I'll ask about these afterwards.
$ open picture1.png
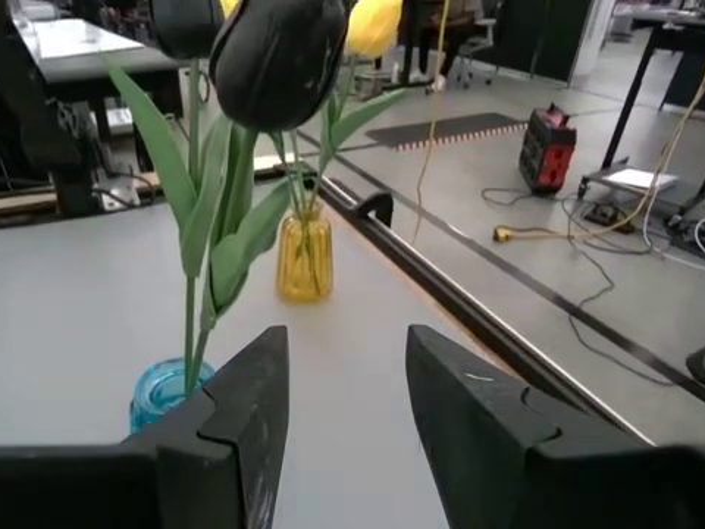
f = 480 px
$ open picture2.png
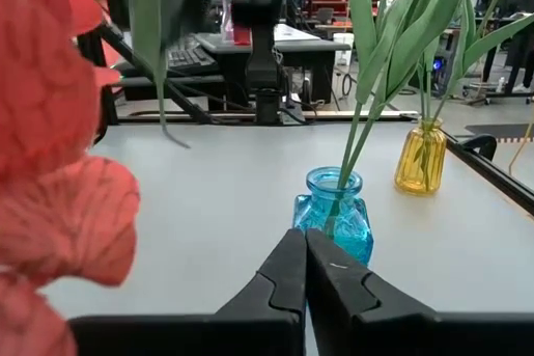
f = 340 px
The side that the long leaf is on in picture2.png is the right.
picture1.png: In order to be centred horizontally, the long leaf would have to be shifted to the right.
